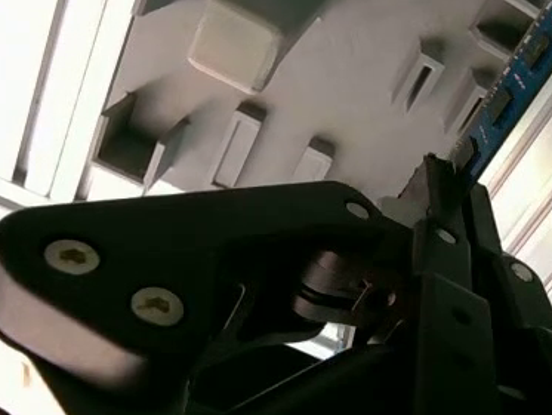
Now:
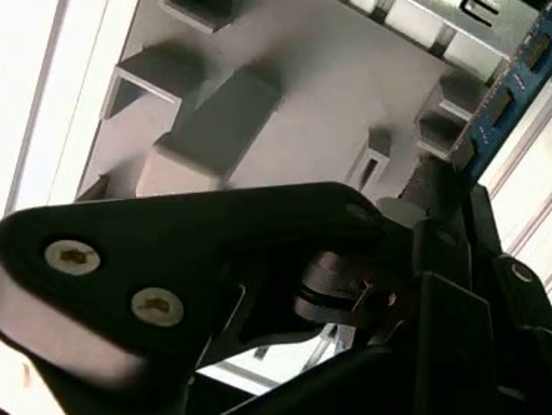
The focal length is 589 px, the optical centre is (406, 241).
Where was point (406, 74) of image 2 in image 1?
out of view
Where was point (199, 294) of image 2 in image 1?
on the gripper
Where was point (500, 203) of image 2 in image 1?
out of view
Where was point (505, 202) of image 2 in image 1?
out of view
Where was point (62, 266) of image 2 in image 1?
on the gripper
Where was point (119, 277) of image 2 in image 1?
on the gripper
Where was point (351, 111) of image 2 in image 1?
[401, 18]
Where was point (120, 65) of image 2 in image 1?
out of view
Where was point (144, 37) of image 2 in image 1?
out of view
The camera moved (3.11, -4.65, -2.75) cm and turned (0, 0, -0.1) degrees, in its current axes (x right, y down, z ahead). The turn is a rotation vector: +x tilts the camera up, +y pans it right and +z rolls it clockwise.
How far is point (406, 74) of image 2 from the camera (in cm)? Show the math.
Match in image 1: out of view, so can't triangulate
Depth: about 34.6 cm
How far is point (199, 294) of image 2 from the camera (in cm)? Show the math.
Match in image 1: it moves with the camera, so can't triangulate
Depth: about 8.1 cm
